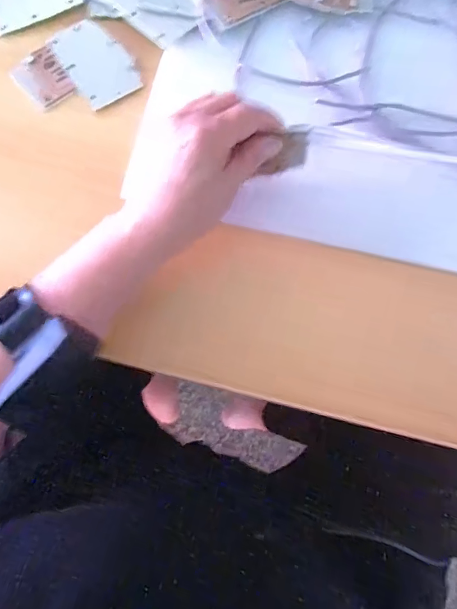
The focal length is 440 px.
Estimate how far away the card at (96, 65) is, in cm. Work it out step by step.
Edge pixels: (74, 24), (121, 99)
Actual size ~ 7.9 cm
Size in the image = sqrt((121 - 74)**2 + (99 - 24)**2) = 89 px
Depth = focal length * actual size / size in the image = 440 * 7.9 / 89 = 39.1 cm
